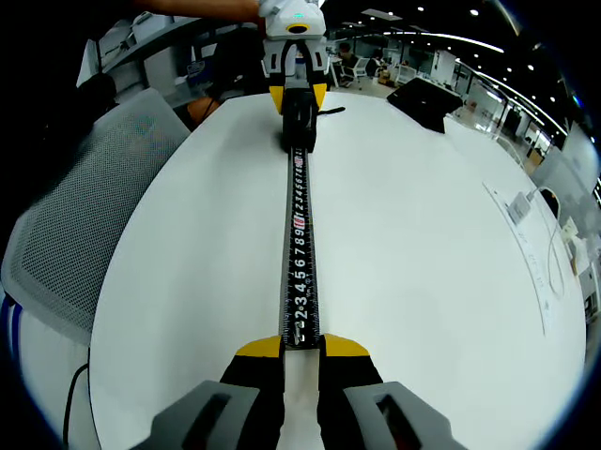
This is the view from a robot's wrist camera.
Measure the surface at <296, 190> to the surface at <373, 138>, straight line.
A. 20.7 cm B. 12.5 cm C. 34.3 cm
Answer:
A. 20.7 cm
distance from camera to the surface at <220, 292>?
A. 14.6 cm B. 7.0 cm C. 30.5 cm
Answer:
A. 14.6 cm
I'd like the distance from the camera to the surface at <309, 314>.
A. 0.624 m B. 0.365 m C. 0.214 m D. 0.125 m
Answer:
D. 0.125 m
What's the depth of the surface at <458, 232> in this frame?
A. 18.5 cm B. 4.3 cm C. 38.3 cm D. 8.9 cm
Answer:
A. 18.5 cm
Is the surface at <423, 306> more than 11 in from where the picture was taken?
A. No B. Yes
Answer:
A. No
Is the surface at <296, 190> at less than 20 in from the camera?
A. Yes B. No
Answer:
A. Yes
